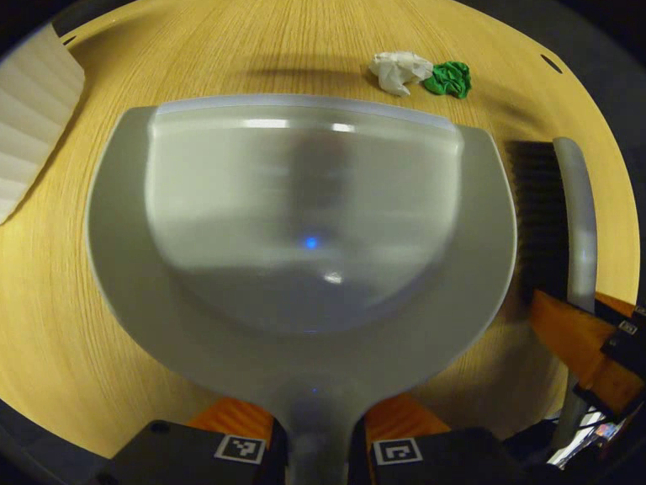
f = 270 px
Prompt: What is the true 3D distance from the point at x=266, y=287 to the point at x=397, y=159?
Options: 161 mm | 338 mm
Response: 161 mm

Prompt: What is the depth value of the point at x=187, y=195?
Options: 193 mm | 93 mm | 402 mm | 838 mm
Response: 193 mm

Prompt: Say the depth of the point at x=256, y=173.
Options: 204 mm | 369 mm
Response: 204 mm

Prompt: How far from the camera would you say the point at x=266, y=287 is?
Options: 199 mm | 113 mm
Response: 199 mm

